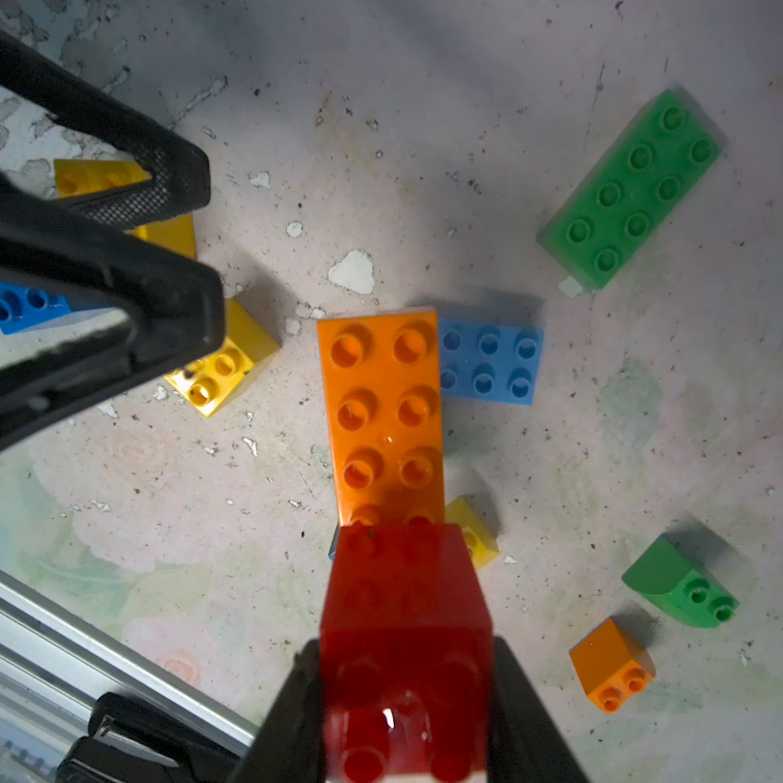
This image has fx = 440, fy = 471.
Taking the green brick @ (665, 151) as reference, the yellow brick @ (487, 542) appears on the left side in the photo.
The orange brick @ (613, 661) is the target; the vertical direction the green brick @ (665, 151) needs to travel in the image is down.
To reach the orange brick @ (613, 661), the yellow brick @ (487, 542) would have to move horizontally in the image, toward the right.
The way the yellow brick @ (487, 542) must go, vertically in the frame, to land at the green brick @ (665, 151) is up.
